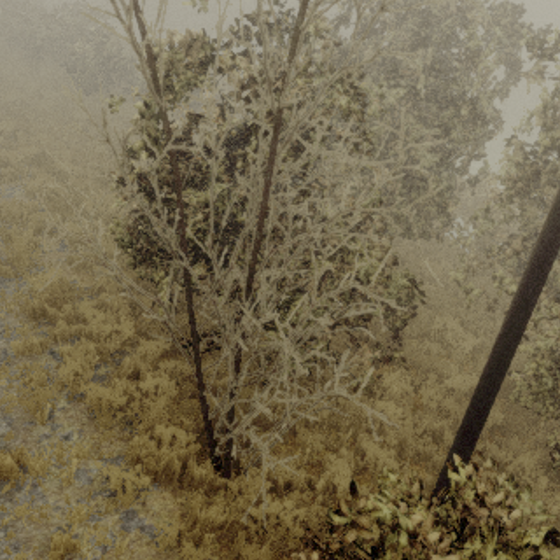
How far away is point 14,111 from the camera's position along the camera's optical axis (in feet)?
68.9

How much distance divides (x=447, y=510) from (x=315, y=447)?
10.1ft

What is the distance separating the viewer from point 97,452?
24.9 ft

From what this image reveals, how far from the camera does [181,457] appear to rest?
289 inches

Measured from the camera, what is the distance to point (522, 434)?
8654 mm

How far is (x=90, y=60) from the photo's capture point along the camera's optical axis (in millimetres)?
25994

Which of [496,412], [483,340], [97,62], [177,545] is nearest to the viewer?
[177,545]

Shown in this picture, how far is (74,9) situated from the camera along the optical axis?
34164 mm

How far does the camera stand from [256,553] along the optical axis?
602cm

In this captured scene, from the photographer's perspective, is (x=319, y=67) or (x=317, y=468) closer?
(x=319, y=67)

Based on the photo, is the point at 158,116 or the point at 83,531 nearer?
the point at 83,531

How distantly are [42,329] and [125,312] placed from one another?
1285 mm

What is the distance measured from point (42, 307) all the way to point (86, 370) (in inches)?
80.8

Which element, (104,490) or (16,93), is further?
(16,93)

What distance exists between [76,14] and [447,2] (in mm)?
28831

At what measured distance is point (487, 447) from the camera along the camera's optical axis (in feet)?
26.5

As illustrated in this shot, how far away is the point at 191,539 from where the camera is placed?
6163 millimetres

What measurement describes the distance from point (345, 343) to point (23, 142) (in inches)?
484

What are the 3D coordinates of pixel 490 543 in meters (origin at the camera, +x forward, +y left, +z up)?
(3.99, -1.59, -1.97)

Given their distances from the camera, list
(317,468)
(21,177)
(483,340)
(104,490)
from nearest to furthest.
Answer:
(104,490), (317,468), (483,340), (21,177)

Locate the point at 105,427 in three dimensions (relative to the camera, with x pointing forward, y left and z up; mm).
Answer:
(7974, 2289, -2010)

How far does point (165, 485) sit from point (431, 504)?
3796 millimetres

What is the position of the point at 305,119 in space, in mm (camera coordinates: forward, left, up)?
(5474, -280, 1555)
